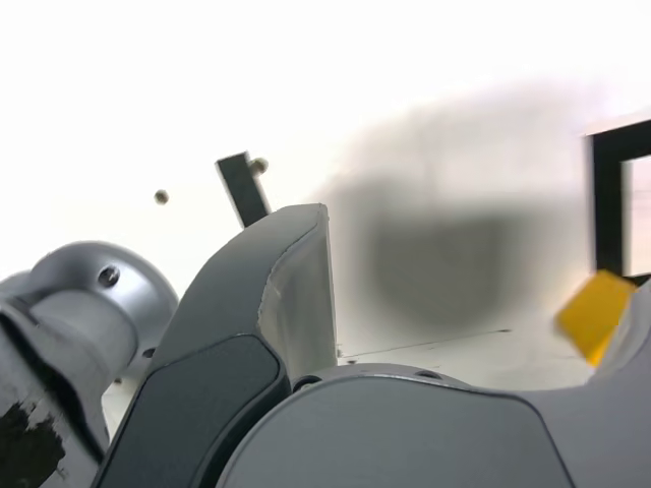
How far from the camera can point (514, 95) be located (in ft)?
0.632

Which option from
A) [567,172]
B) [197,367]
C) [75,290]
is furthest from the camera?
[75,290]

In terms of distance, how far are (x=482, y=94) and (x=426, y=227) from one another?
7.4cm

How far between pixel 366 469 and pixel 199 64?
20.5cm

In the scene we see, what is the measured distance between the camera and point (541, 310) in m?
0.242

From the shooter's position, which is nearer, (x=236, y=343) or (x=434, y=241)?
(x=236, y=343)

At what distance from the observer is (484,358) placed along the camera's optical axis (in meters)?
0.261

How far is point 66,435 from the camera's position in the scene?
0.195 m

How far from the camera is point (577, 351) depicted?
25.1 centimetres

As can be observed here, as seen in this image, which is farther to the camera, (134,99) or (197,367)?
(134,99)

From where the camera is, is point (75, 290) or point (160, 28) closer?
point (160, 28)

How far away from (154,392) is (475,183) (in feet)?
0.631

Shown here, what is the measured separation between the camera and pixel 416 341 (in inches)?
10.26

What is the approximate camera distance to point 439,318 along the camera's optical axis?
0.825 ft

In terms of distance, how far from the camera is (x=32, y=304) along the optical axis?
0.786 ft

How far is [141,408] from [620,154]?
23.6 cm

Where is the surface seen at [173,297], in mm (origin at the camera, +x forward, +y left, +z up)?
(261, 98, -35)

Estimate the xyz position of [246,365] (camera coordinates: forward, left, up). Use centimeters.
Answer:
(6.9, 1.3, -2.1)

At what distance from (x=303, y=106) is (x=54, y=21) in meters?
0.133

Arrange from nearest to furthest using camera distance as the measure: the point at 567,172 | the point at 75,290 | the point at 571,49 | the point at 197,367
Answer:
1. the point at 197,367
2. the point at 571,49
3. the point at 567,172
4. the point at 75,290

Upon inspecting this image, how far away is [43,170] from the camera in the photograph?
0.236 metres

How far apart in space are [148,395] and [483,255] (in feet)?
0.675

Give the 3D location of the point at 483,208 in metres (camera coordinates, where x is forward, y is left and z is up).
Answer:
(0.218, -0.089, 0.020)
